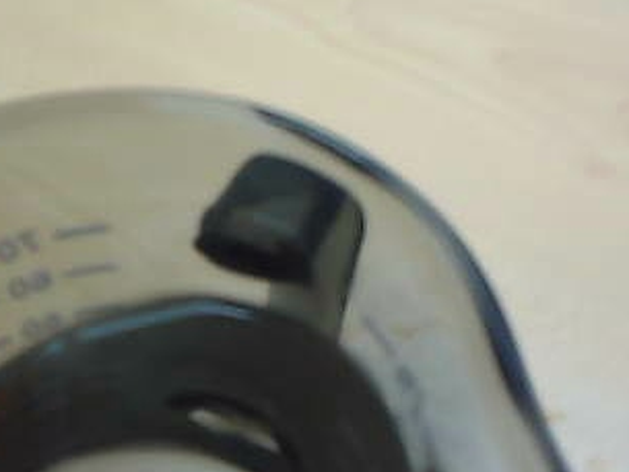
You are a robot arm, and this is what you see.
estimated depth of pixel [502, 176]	32.4 cm.
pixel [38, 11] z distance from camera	39.3 cm.
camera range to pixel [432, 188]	32.0 cm.
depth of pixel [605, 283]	29.4 cm.
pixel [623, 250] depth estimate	30.2 cm.
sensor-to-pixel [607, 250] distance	30.2 cm.
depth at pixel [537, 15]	38.1 cm.
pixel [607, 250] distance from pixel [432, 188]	5.8 cm.
